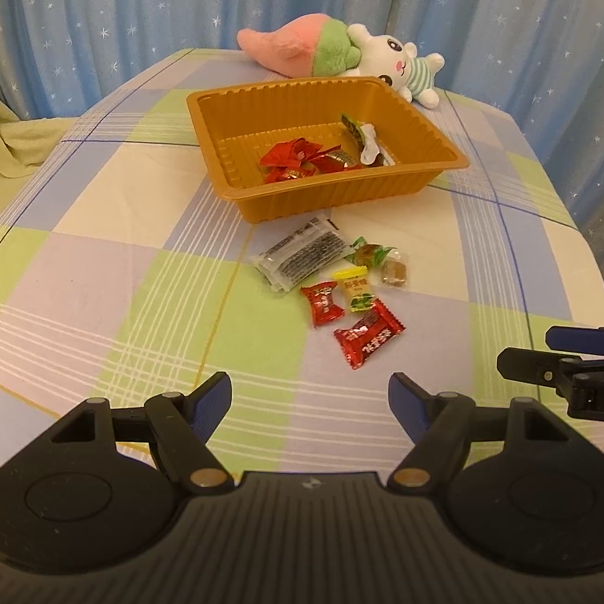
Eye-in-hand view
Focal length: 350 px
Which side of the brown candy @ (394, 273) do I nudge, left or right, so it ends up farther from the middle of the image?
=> left
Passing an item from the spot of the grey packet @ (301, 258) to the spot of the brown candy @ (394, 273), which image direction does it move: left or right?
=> right
